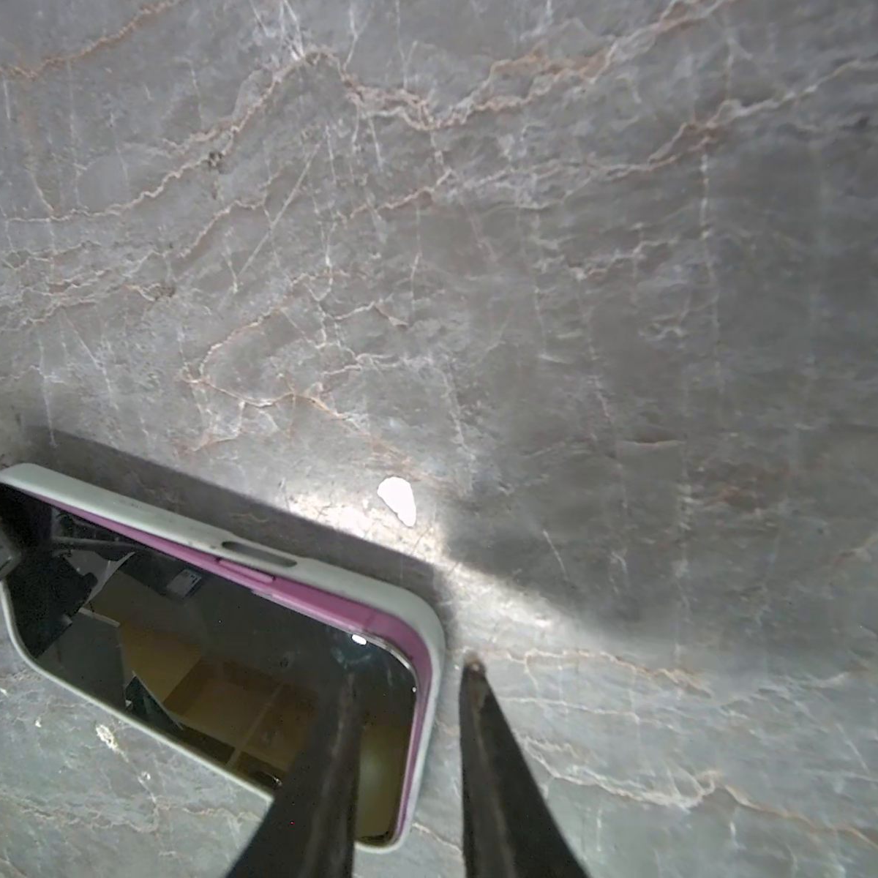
Operator: The phone at pixel (195,629), relative to the gripper: left side or right side? Answer in a sentence.
Robot: Aligning the TCP with the phone at pixel (195,629) requires a shift to the left.
Operator: Tell me how much farther the gripper must advance to line up with the phone at pixel (195,629). In millimeters, please. Answer in a sentence.
Robot: In the pointing direction, the distance still to close between the jaws and the phone at pixel (195,629) is 47 mm.
